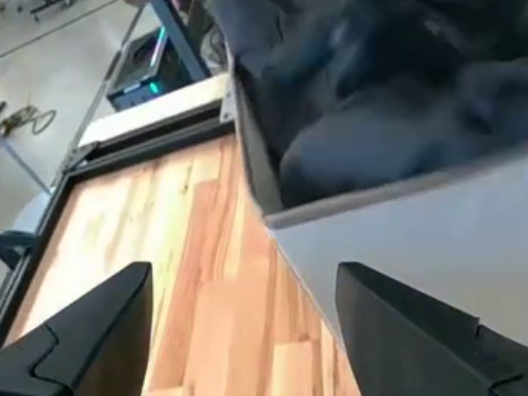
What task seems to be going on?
Handling dark fabric in a container
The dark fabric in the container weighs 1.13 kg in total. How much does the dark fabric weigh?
The dark fabric weighs 1.13 kg.
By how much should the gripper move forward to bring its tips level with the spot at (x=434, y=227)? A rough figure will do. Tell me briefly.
Something like 0.12 meters.
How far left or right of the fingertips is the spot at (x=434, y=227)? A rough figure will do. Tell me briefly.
About 0.10 meters right, I think.
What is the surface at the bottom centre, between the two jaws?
It is a wooden tabletop with a striped, plank-like grain.
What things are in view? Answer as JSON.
["gripper jaws", "wooden tabletop", "light-coloured container", "dark fabric", "black frame", "black device with glowing lights", "floor"]
